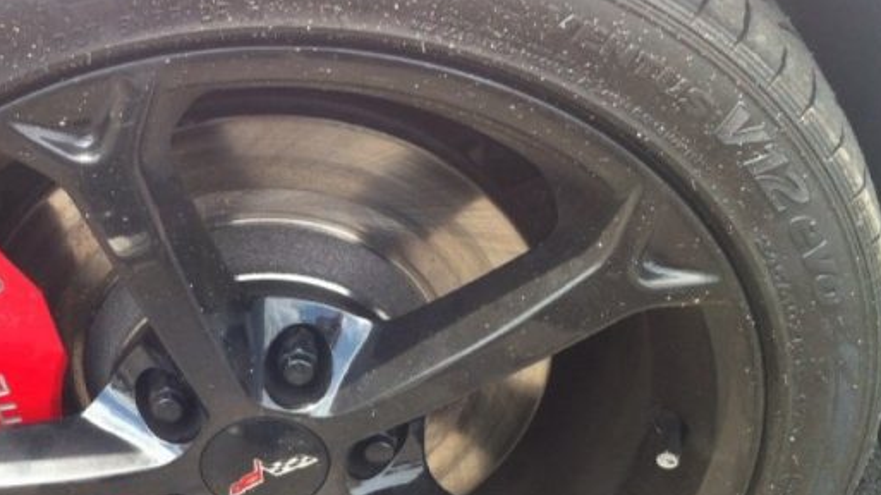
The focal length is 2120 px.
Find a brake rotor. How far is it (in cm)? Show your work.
Location: (309, 250)
Endpoints: (36, 203), (546, 363)
Size in pixels = sqrt((546 - 36)**2 + (363 - 203)**2) = 535 px
Real size ~ 29.6 cm
Distance = focal length * real size / size in pixels = 2120 * 29.6 / 535 = 117.3 cm
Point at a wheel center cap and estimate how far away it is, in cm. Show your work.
Location: (265, 464)
Endpoints: (201, 468), (328, 463)
Size in pixels = sqrt((328 - 201)**2 + (468 - 463)**2) = 127 px
Real size ~ 6.7 cm
Distance = focal length * real size / size in pixels = 2120 * 6.7 / 127 = 111.8 cm
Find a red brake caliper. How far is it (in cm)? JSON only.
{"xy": [19, 389], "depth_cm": 119.2}
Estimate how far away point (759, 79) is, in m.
1.024
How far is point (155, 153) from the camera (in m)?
1.035
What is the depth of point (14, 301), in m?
1.165
